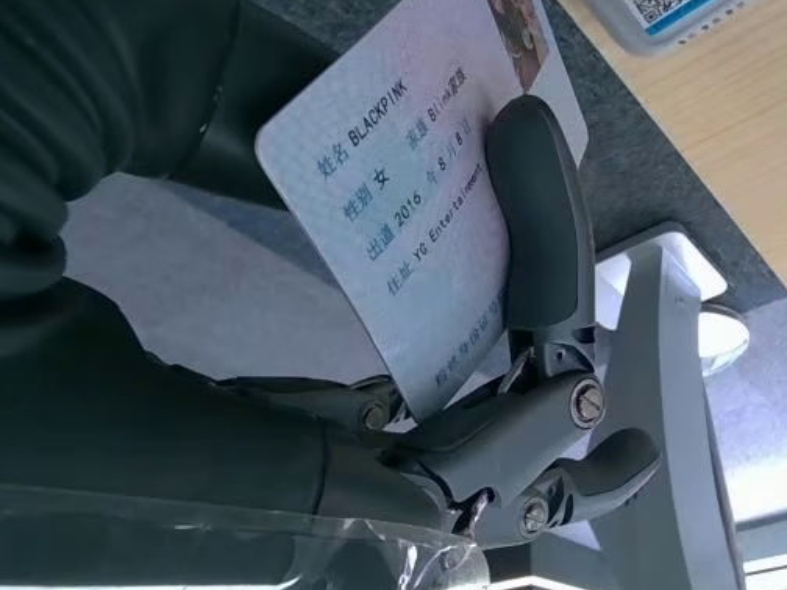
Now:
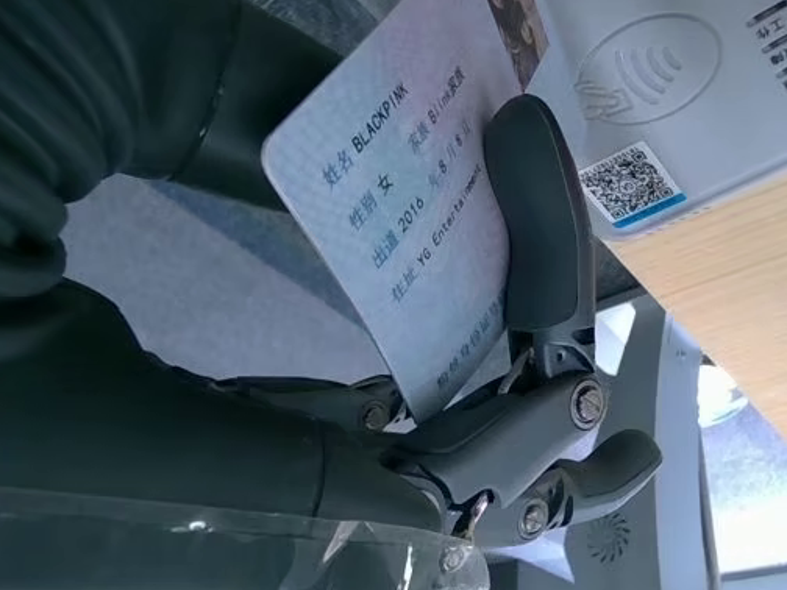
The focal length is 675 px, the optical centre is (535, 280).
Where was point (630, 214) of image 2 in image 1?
[663, 16]
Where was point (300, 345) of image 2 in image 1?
[297, 324]
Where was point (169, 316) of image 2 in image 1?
[161, 304]
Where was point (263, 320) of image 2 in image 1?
[257, 301]
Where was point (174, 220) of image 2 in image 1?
[158, 205]
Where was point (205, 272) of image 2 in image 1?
[194, 256]
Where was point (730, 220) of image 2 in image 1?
[753, 52]
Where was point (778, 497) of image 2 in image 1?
[782, 442]
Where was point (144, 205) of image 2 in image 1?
[127, 191]
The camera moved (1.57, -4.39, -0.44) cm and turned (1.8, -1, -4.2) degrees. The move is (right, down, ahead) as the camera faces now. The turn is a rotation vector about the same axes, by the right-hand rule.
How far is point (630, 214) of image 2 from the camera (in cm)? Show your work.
Same point in image 1: (663, 16)
Lens distortion: small
Corrected for the turn = (663, 16) rotated by (-1.8, 1, 4.2) degrees = (692, 50)
Parallax in y = 50 - 214 = -164 px
Pixels from centre = 50 - 280 = -230 px
Depth = (focal length * move down - pixels from centre * move ahead) / parallax = (675 * (-4.39) - (-230) * (-0.44)) / (-164) = (-2963.25 - 101.2) / (-164) = -3064.45 / (-164) = 18.7 cm
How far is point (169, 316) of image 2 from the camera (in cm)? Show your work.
Same point in image 1: (161, 304)
Lens distortion: small
Corrected for the turn = (161, 304) rotated by (-1.8, 1, 4.2) degrees = (174, 298)
Parallax in y = 298 - 316 = -18 px
Pixels from centre = 298 - 280 = 18 px
Depth = (focal length * move down - pixels from centre * move ahead) / parallax = (675 * (-4.39) - 18 * (-0.44)) / (-18) = (-2963.25 - (-7.92)) / (-18) = -2955.33 / (-18) = 164.2 cm
